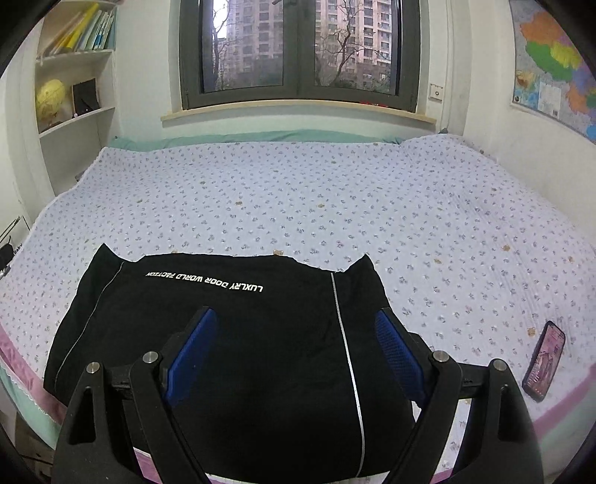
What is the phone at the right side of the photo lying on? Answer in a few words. the patterned bedcover
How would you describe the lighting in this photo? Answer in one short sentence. The room is evenly lit and bright enough to see things clearly.
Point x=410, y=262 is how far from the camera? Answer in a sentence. It's about 37 centimeters away.
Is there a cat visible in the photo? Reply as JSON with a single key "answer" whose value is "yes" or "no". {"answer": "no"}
